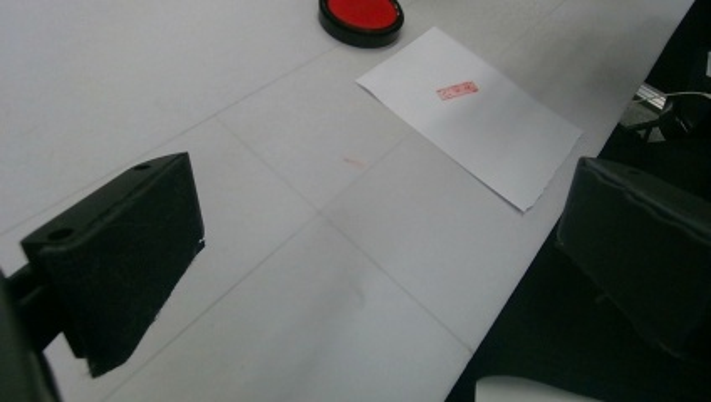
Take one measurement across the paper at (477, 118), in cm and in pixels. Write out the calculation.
True size: about 14.7 cm
Endpoints: (392, 57), (554, 173)
Apparent size = sqrt((554 - 392)^2 + (173 - 57)^2) = 199 px
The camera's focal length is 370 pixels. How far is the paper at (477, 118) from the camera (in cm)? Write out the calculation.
Depth = focal length * true size / apparent size = 370 * 14.7 / 199 = 27.3 cm
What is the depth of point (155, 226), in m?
0.07
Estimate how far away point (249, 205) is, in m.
0.20
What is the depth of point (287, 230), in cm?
19.5
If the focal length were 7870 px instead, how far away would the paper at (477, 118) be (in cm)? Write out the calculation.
Depth = focal length * true size / apparent size = 7870 * 14.7 / 199 = 581.4 cm
